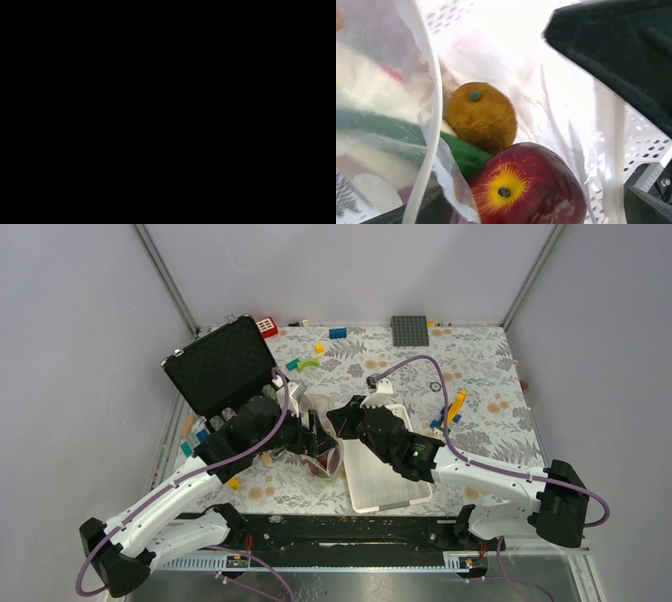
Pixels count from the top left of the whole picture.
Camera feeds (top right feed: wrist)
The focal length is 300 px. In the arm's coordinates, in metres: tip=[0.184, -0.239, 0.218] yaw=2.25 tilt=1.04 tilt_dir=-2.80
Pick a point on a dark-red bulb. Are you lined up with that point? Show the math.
Dark-red bulb: at (527, 204)
Spot straight below the gripper: (523, 191)
Error right in the picture ≈ 0.002 m
Error up in the picture ≈ -0.008 m
Picture right, in the arm's axes = (cos(yaw), sin(yaw)) = (cos(2.25), sin(2.25)) = (-0.628, 0.778)
Picture up, in the arm's axes = (-sin(yaw), cos(yaw)) = (-0.778, -0.628)
Move = error right * picture right + error up * picture up = 0.002 * (-0.628, 0.778) + (-0.008) * (-0.778, -0.628) = (0.005, 0.007) m
Goal = tip + move = (0.184, -0.239) + (0.005, 0.007) = (0.189, -0.232) m
Distance to move = sqrt(0.005^2 + 0.007^2) = 0.009 m
Lined up (within 0.02 m)? 0.009 < 0.02, so yes
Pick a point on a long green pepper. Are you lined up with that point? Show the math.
Long green pepper: at (462, 154)
Spot straight below the gripper: (523, 191)
Error right in the picture ≈ -0.024 m
Error up in the picture ≈ 0.022 m
Picture right, in the arm's axes = (cos(yaw), sin(yaw)) = (cos(2.25), sin(2.25)) = (-0.628, 0.778)
Picture up, in the arm's axes = (-sin(yaw), cos(yaw)) = (-0.778, -0.628)
Move = error right * picture right + error up * picture up = -0.024 * (-0.628, 0.778) + 0.022 * (-0.778, -0.628) = (-0.002, -0.032) m
Goal = tip + move = (0.184, -0.239) + (-0.002, -0.032) = (0.182, -0.271) m
Distance to move = sqrt((-0.002)^2 + (-0.032)^2) = 0.032 m
Lined up (within 0.02 m)? 0.032 >= 0.02, so no
